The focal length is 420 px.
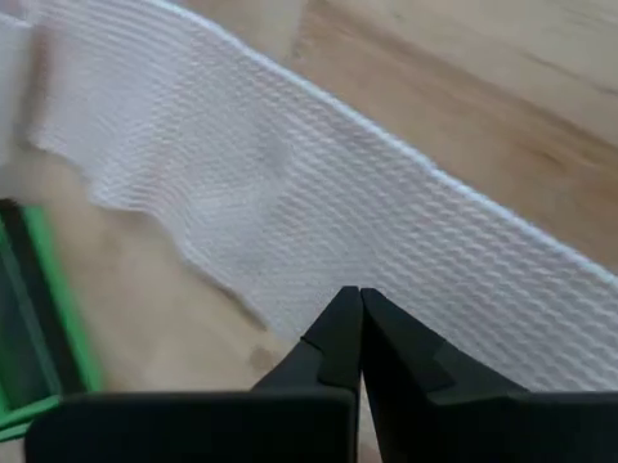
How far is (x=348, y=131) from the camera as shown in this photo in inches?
4.66

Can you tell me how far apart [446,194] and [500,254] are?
20mm

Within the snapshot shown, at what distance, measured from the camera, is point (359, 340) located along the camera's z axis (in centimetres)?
7.6

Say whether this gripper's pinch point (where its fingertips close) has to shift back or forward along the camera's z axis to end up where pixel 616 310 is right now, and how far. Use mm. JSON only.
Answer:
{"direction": "back", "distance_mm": 19}

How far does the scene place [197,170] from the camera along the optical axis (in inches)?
5.96

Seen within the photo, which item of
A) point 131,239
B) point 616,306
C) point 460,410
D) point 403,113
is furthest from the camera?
point 131,239

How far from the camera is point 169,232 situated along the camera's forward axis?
0.537 feet

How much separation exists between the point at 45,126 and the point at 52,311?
8.8 centimetres

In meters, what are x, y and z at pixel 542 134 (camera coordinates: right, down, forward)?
(0.054, -0.022, 0.094)

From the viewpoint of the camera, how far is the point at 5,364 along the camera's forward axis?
24.3 centimetres

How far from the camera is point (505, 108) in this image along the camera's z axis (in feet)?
0.318

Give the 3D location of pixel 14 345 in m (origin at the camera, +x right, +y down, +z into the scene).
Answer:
(-0.163, 0.063, 0.233)

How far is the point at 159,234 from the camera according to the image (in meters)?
0.168

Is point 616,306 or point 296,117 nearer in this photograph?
point 616,306

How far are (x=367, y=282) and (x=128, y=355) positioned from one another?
5.09 inches

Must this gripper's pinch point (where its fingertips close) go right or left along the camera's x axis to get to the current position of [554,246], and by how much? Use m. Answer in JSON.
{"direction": "right", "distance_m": 0.043}

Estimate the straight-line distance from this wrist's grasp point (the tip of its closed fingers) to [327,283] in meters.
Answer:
0.021

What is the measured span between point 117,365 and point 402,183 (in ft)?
0.530

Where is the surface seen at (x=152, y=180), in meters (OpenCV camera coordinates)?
(-0.060, -0.020, 0.163)

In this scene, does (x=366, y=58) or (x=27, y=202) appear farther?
(x=27, y=202)

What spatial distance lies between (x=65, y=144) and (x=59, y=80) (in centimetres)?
2.8

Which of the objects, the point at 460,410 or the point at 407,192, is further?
the point at 407,192

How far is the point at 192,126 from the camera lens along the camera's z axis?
0.150 metres

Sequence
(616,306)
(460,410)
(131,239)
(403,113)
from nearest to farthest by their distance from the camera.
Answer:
(460,410) → (616,306) → (403,113) → (131,239)

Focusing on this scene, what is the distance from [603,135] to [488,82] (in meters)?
0.027

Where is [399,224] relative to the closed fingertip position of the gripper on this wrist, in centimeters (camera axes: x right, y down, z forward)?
(1.1, -2.1, 0.5)

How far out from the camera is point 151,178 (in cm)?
16.3
